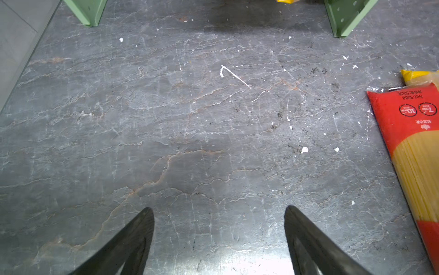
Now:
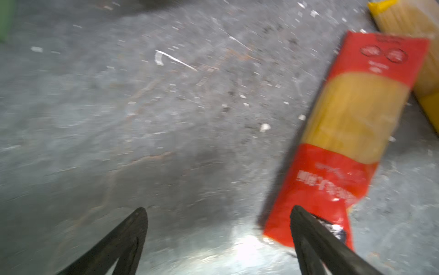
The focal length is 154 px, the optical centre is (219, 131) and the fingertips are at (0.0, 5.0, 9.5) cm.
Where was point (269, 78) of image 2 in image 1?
[312, 110]
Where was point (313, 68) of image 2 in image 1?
[350, 110]
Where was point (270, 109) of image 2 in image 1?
[310, 136]
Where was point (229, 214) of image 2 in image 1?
[265, 216]
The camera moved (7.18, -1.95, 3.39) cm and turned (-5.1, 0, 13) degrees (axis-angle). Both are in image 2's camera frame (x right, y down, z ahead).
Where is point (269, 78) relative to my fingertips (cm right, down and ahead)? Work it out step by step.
Same point in image 1: (312, 110)
Lens distortion: small
Corrected for the turn = (312, 110) rotated by (5.1, 0, -13) degrees = (305, 75)
Disparity in x = 305 - 269 = 36 px
Pixels from centre = 305 - 219 = 86 px
Depth = (focal length * move right - pixels from centre * move ahead) / disparity = (154 * 7.18 - 86 * 3.39) / 36 = (1105.72 - 291.54) / 36 = 814.18 / 36 = 22.6 cm
Right of the camera ~ 7.4 cm
Down from the camera ~ -7.3 cm
From the fingertips = (right, down, depth) - fingertips = (7.4, -7.3, 22.6) - (0.0, 5.0, 9.5) = (7.4, -12.3, 13.1) cm
If I closed now, would that point be between the fingertips? no
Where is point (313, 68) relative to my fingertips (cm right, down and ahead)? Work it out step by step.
Same point in image 1: (350, 110)
Lens distortion: small
Corrected for the turn = (350, 110) rotated by (5.1, 0, -13) degrees = (343, 66)
Disparity in x = 343 - 313 = 30 px
Pixels from centre = 343 - 219 = 124 px
Depth = (focal length * move right - pixels from centre * move ahead) / disparity = (154 * 7.18 - 124 * 3.39) / 30 = (1105.72 - 420.36) / 30 = 685.36 / 30 = 22.8 cm
Right of the camera ~ 14.0 cm
Down from the camera ~ -8.8 cm
From the fingertips = (right, down, depth) - fingertips = (14.0, -8.8, 22.8) - (0.0, 5.0, 9.5) = (14.0, -13.8, 13.3) cm
If I closed now, would that point be between the fingertips? no
